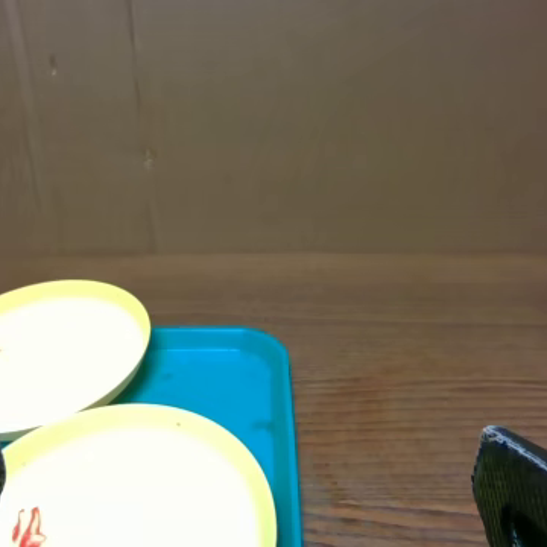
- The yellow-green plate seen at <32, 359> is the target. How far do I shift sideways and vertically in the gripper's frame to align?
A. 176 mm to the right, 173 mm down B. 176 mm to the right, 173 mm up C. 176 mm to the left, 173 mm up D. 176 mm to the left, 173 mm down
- D
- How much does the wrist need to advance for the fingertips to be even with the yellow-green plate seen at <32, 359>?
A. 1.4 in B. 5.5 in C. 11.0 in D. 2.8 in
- C
